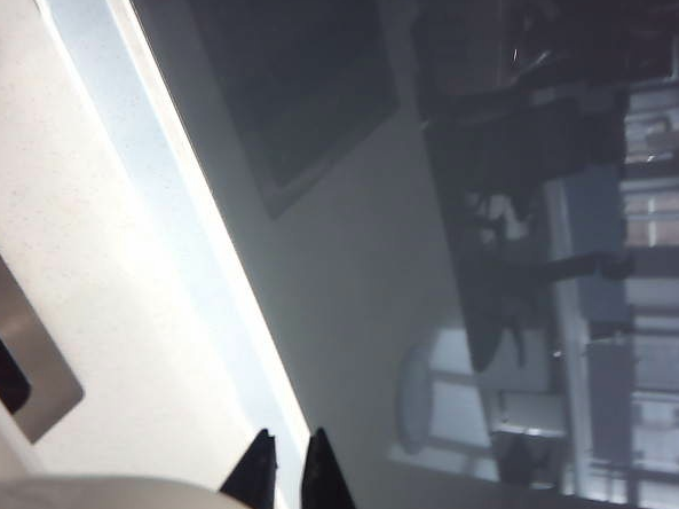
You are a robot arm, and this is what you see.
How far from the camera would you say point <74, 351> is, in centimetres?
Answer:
32.6 cm
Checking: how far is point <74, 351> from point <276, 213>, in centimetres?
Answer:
15.2 cm
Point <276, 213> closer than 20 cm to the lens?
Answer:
Nope
